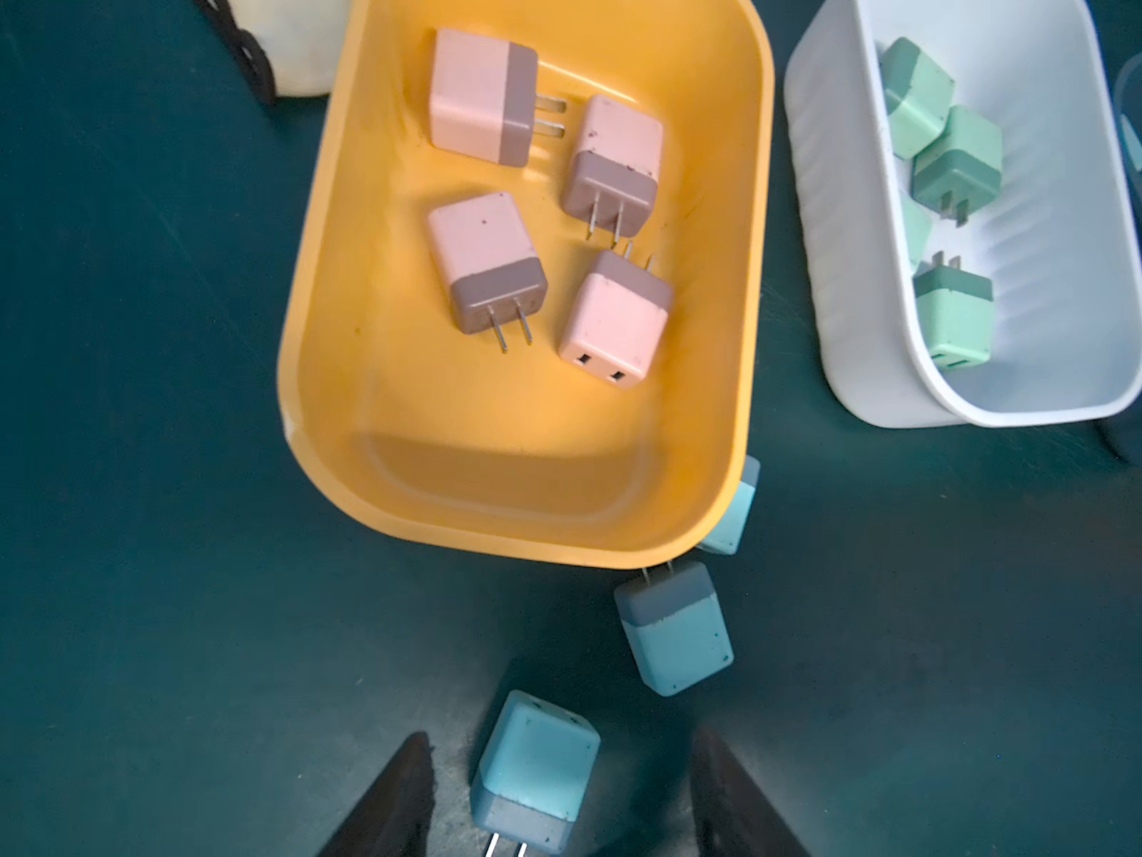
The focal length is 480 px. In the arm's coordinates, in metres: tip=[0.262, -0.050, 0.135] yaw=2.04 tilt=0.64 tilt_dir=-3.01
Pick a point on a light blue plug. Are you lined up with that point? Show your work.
Light blue plug: at (534, 765)
Where the gripper would land if lowered vertically: (496, 615)
Offset right in the picture: about 0.014 m
Offset up in the picture: about -0.051 m
Picture right, in the arm's axes = (cos(yaw), sin(yaw)) = (cos(2.04), sin(2.04)) = (-0.452, 0.892)
Picture up, in the arm's axes = (-sin(yaw), cos(yaw)) = (-0.892, -0.452)
Move = offset right * picture right + offset up * picture up = 0.014 * (-0.452, 0.892) + (-0.051) * (-0.892, -0.452) = (0.039, 0.036) m
New position = tip + move = (0.262, -0.050) + (0.039, 0.036) = (0.301, -0.014) m
Distance to move = sqrt(0.039^2 + 0.036^2) = 0.053 m
Lined up (within 0.02 m)? 0.053 >= 0.02, so no
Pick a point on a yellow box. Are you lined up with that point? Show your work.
Yellow box: at (300, 334)
Where the gripper would land if lowered vertically: (496, 615)
Offset right in the picture: about -0.066 m
Offset up in the picture: about 0.091 m
Picture right, in the arm's axes = (cos(yaw), sin(yaw)) = (cos(2.04), sin(2.04)) = (-0.452, 0.892)
Picture up, in the arm's axes = (-sin(yaw), cos(yaw)) = (-0.892, -0.452)
Move = offset right * picture right + offset up * picture up = -0.066 * (-0.452, 0.892) + 0.091 * (-0.892, -0.452) = (-0.051, -0.100) m
New position = tip + move = (0.262, -0.050) + (-0.051, -0.100) = (0.211, -0.150) m
Distance to move = sqrt((-0.051)^2 + (-0.100)^2) = 0.112 m
Lined up (within 0.02 m)? 0.112 >= 0.02, so no
